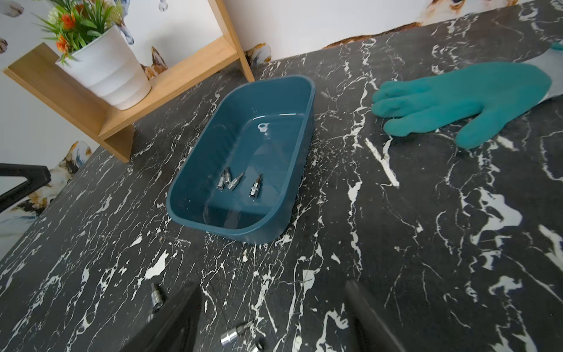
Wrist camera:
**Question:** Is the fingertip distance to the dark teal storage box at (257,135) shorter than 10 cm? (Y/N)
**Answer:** N

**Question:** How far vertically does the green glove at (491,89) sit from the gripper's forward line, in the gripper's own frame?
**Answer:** 7.1 cm up

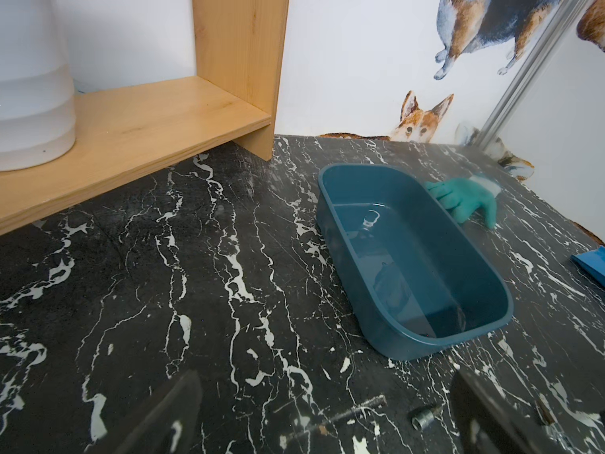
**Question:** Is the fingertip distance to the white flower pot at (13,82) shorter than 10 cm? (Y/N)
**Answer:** N

